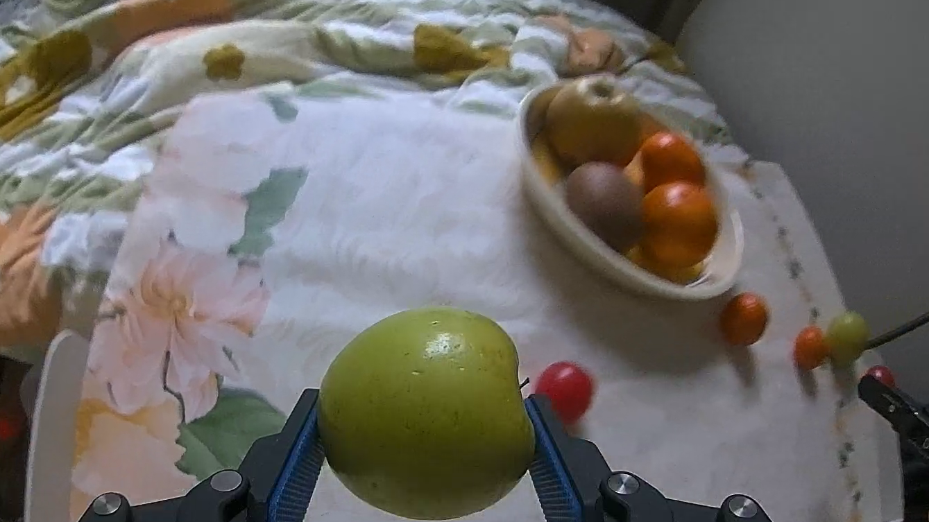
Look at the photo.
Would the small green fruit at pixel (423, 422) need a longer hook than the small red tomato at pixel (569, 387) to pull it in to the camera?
No.
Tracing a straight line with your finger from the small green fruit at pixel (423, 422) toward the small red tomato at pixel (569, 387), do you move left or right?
Right.
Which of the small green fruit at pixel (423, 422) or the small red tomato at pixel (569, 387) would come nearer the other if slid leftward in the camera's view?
The small red tomato.
